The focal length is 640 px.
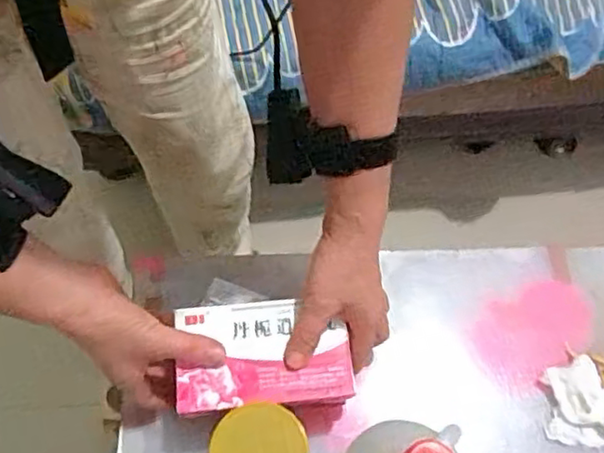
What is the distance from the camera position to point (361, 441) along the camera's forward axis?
0.43m

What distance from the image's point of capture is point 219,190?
80.8 cm

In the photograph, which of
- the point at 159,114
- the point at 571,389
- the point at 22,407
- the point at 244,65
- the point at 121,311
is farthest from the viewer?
the point at 22,407

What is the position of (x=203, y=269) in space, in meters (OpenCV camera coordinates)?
(-0.096, 0.042, 0.626)

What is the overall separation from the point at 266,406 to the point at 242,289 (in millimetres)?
169

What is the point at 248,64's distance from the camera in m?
0.84

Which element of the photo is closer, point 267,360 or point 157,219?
point 267,360

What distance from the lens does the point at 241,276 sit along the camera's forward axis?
0.62m

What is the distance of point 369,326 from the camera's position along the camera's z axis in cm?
51.2

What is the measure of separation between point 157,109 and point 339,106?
0.969ft

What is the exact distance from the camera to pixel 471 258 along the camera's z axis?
0.62m

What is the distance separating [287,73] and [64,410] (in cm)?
62.6

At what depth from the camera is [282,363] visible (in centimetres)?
50.0

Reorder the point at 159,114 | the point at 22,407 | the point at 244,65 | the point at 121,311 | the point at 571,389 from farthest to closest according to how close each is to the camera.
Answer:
the point at 22,407 > the point at 244,65 > the point at 159,114 > the point at 571,389 > the point at 121,311

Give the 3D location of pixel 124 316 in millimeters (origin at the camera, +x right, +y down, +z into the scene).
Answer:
(-126, 64, 458)

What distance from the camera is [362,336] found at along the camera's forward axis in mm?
516

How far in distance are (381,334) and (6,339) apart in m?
0.74

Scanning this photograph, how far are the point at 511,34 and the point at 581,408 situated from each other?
497 mm

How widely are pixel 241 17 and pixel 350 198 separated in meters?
0.48

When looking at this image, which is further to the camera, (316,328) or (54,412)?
(54,412)

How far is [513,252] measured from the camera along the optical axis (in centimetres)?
62.6

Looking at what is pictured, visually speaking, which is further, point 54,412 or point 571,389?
point 54,412

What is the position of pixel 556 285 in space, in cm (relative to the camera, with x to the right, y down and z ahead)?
(24.6, 5.7, 61.3)
